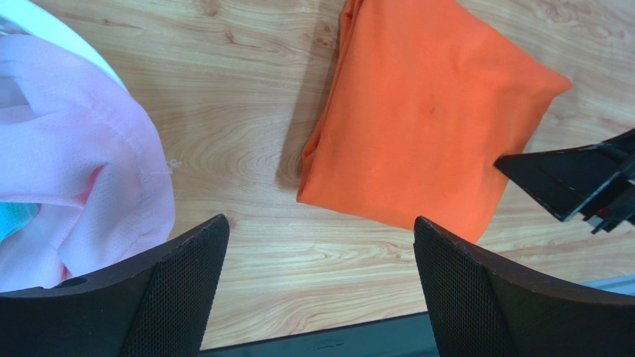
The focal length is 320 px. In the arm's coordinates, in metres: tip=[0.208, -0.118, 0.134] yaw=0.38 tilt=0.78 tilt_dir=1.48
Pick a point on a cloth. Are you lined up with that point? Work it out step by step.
Cloth: at (442, 97)
Going straight down, the gripper lands at: (258, 177)
Error right in the image ≈ 0.158 m
Error up in the image ≈ 0.067 m
Image right, in the arm's axes = (cos(yaw), sin(yaw)) = (cos(0.38), sin(0.38)) = (0.929, 0.371)
Image up, in the arm's axes = (-sin(yaw), cos(yaw)) = (-0.371, 0.929)
Move = error right · image right + error up · image up = 0.158 · (0.929, 0.371) + 0.067 · (-0.371, 0.929) = (0.122, 0.121) m
Target = tip + move = (0.208, -0.118) + (0.122, 0.121) = (0.330, 0.003) m
Distance to move = √(0.122² + 0.121²) = 0.172 m
Lined up (within 0.02 m)? 0.172 ≥ 0.02, so no
